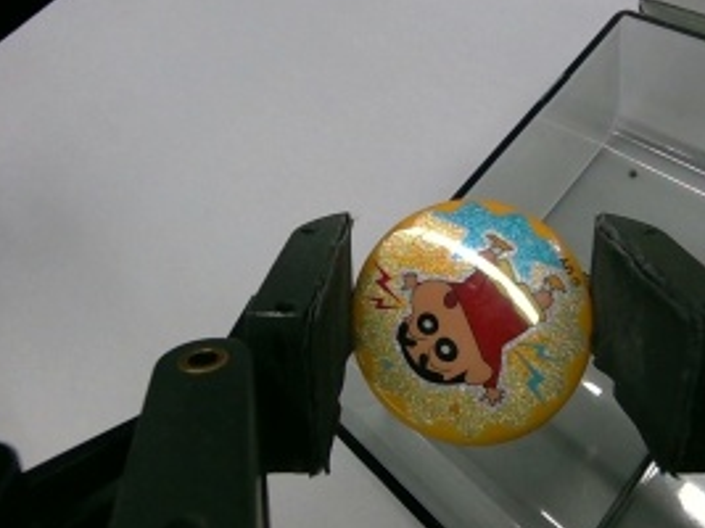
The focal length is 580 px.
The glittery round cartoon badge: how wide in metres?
0.038 m
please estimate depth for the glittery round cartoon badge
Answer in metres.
0.089 m
